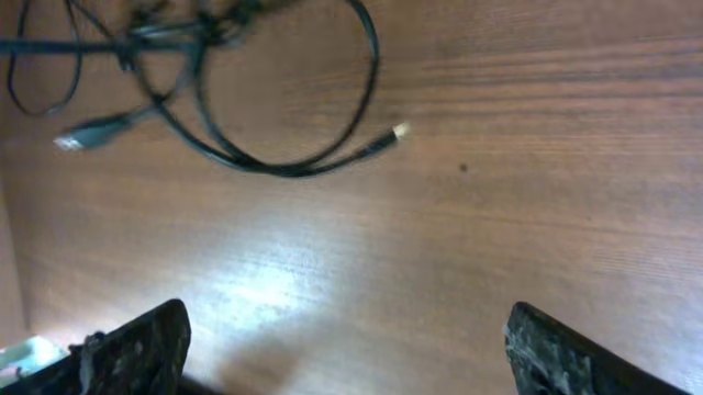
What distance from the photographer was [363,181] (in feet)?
0.926

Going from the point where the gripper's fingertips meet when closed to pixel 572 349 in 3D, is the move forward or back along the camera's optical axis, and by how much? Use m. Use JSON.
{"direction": "back", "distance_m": 0.027}

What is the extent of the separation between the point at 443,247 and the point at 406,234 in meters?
0.029

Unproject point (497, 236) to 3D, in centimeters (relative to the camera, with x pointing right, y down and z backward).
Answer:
(9.9, 2.7, -23.6)

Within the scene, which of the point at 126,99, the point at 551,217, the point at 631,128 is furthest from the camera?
the point at 126,99

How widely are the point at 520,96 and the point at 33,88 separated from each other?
0.714 m

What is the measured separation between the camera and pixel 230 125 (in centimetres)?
34.9

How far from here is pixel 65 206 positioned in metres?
0.568

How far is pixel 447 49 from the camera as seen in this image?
23.6cm

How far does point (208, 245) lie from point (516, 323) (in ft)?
1.192

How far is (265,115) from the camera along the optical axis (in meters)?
0.325

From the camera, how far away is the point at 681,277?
0.624ft

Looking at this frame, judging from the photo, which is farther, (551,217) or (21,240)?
(21,240)

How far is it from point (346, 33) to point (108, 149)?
0.385 metres

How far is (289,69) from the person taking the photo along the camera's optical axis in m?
0.304

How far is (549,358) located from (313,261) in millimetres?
257

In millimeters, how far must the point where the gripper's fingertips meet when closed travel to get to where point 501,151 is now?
177

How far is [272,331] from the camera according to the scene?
36.0 cm

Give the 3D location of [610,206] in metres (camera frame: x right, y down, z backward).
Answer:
(0.150, 0.006, -0.202)

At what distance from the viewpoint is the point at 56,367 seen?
0.204 feet

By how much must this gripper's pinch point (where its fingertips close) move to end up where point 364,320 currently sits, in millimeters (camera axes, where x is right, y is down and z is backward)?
(13, 71, -206)

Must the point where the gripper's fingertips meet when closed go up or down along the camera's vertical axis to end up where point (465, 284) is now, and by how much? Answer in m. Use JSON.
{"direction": "down", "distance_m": 0.028}

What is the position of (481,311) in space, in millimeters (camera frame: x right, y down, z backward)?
(93, 81, -248)

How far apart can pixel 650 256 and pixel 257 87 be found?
1.023ft

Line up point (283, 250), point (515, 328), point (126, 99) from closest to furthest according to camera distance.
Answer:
1. point (515, 328)
2. point (283, 250)
3. point (126, 99)

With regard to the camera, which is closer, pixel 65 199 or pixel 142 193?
pixel 142 193
